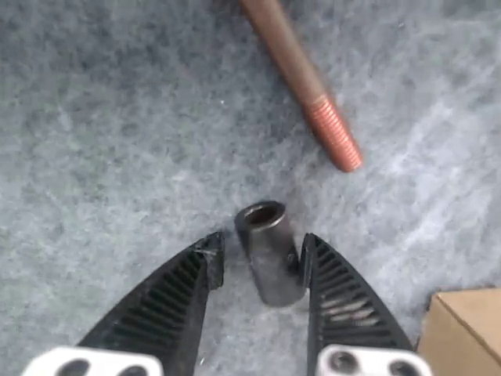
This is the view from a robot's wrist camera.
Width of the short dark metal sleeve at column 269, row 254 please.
Best guess: 18 mm.
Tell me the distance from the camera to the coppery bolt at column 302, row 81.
Approximately 112 mm.
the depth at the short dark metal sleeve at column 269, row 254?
120 mm from the camera.
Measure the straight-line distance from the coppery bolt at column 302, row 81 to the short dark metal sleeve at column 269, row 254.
Looks like 58 mm.
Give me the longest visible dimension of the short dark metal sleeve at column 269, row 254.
It's about 39 mm long.
